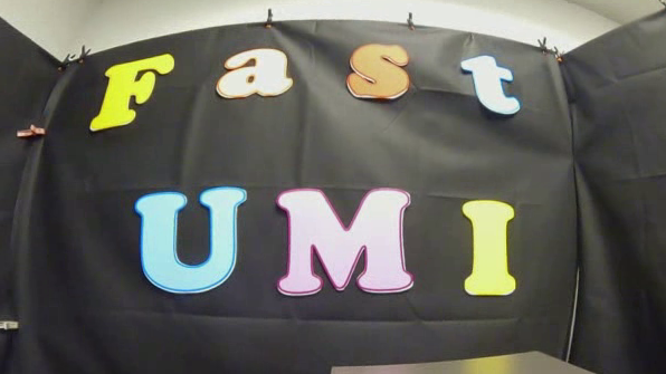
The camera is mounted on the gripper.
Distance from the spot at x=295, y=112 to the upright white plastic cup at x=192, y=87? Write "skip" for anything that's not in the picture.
skip
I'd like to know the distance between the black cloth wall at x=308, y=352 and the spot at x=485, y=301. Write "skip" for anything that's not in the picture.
49.1 cm
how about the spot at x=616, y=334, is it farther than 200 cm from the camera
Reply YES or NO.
NO
